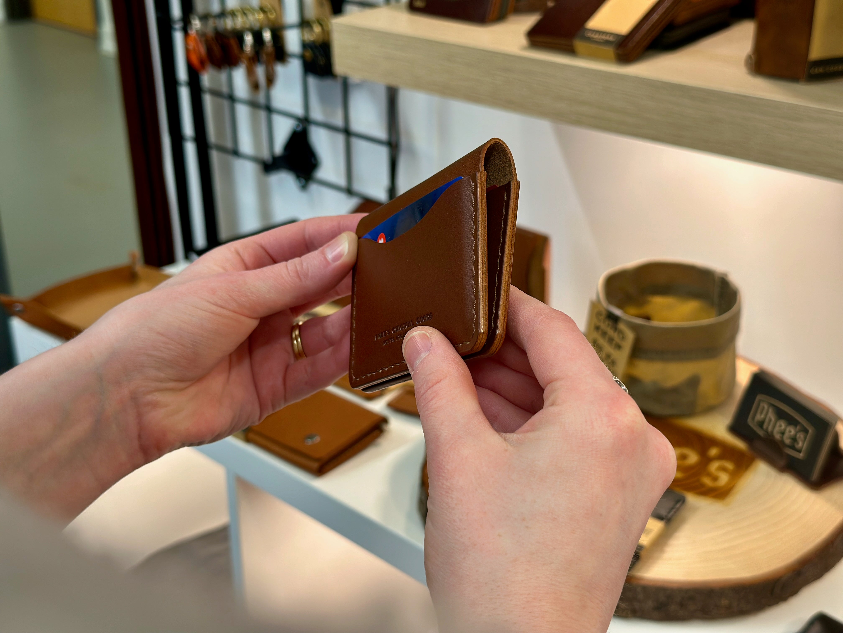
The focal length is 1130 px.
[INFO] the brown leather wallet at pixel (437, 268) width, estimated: 2.9 inches
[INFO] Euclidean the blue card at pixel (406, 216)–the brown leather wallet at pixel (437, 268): 1.5 inches
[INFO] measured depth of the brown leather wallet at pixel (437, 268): 19.5 inches
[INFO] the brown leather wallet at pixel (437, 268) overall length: 4.8 inches
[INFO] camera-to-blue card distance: 20.4 inches
